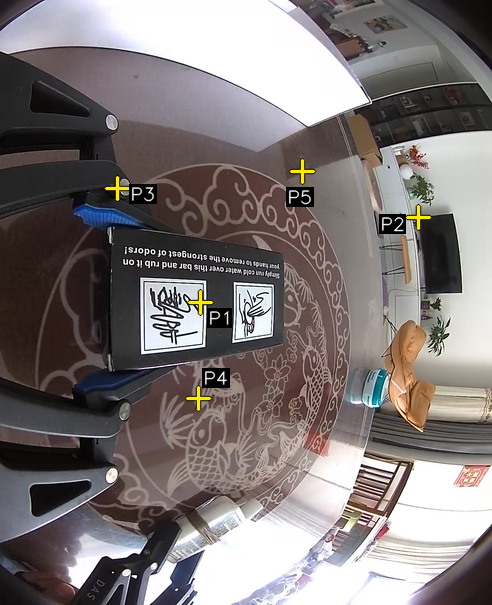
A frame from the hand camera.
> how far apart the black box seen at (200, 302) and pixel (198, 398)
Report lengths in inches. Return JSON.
{"answer_in": 2.8}
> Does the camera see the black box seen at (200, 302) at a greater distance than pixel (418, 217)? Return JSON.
{"answer": false}
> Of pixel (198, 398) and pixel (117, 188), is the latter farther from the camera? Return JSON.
{"answer": false}
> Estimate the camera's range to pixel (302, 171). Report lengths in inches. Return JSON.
{"answer_in": 8.7}
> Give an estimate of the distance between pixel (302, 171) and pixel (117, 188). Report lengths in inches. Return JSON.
{"answer_in": 8.5}
